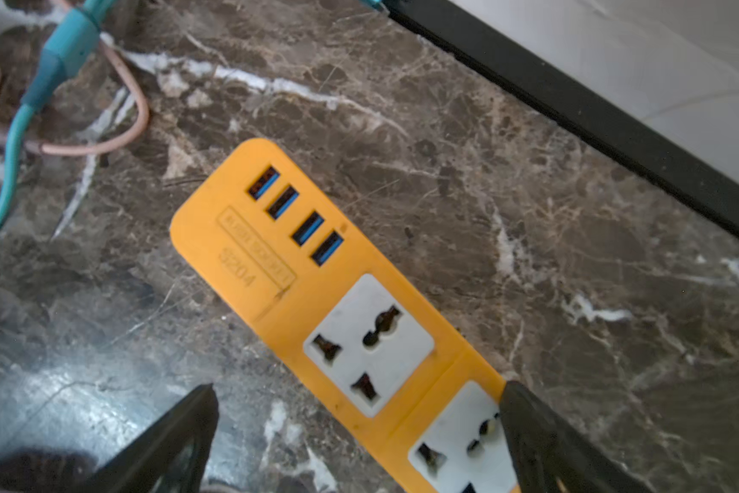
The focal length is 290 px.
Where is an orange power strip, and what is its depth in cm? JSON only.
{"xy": [304, 269], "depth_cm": 10.3}
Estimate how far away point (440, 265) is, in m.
0.131
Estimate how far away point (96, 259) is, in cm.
12.8
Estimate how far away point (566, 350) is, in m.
0.130
